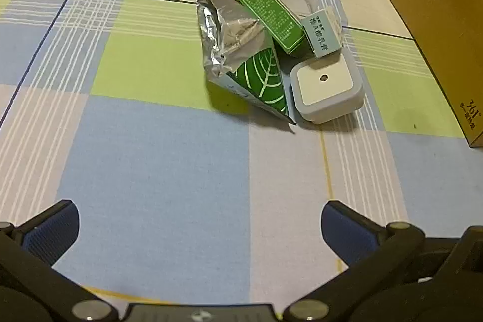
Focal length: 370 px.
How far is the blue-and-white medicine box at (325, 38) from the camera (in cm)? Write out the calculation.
Actual size ~ 3.9 cm
Edges: (315, 12), (332, 53)
Apparent size = sqrt((332 - 315)**2 + (53 - 12)**2) = 44 px
Depth = focal length * actual size / apparent size = 370 * 3.9 / 44 = 32.8 cm
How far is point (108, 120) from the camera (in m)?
0.315
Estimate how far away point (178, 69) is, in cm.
36.5
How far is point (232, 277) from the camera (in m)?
0.241
